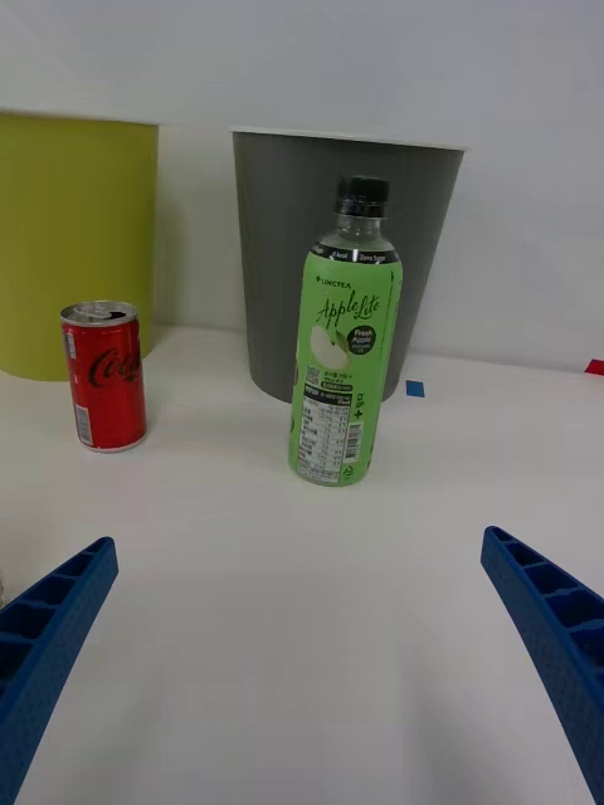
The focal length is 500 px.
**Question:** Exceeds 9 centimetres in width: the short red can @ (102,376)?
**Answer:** No

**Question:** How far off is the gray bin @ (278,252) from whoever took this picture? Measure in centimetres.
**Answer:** 40.2 centimetres

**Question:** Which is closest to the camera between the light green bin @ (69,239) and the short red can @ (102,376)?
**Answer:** The short red can

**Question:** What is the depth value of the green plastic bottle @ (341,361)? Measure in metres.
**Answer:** 0.314 metres

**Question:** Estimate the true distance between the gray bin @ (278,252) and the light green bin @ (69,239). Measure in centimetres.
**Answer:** 17.9 centimetres

